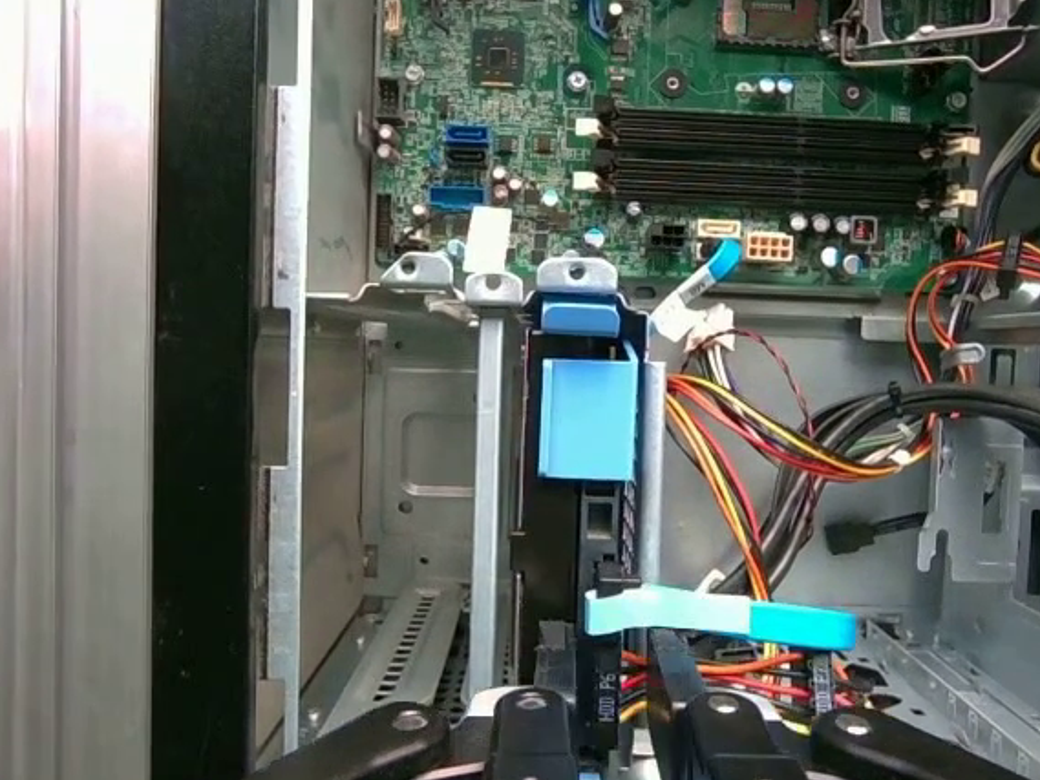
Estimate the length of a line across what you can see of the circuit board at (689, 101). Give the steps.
Actual size ≈ 24.0 cm
Opposite edges: (378, 85), (966, 117)
Size in pixels = √((966 - 378)² + (117 - 85)²) = 589 px
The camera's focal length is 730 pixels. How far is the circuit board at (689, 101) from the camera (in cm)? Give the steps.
Distance from the camera = focal length × actual size / size in pixels = 730 × 24.0 / 589 = 29.7 cm
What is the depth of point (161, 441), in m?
0.137
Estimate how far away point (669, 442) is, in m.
0.313
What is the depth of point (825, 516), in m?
0.316
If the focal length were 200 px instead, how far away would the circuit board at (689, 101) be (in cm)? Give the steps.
Distance from the camera = focal length × actual size / size in pixels = 200 × 24.0 / 589 = 8.1 cm
